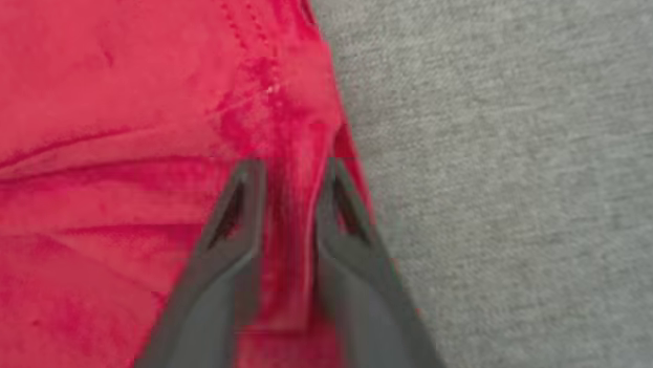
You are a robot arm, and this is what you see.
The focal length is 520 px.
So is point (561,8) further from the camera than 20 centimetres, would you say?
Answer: No
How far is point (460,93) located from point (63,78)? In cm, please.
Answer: 8.1 centimetres
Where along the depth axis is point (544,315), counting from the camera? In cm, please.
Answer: 10.3 centimetres
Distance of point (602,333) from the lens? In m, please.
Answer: 0.102 metres
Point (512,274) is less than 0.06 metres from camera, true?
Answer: No
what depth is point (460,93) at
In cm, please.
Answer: 10.7 centimetres
